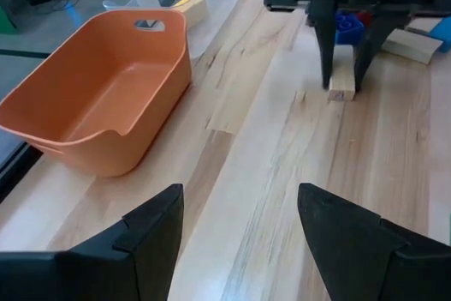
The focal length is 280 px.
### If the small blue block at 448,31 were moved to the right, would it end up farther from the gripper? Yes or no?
Yes.

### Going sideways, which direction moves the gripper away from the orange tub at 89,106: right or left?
Right.

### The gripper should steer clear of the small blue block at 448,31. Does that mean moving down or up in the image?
Down.

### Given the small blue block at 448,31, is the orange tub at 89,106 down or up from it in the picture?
Down.

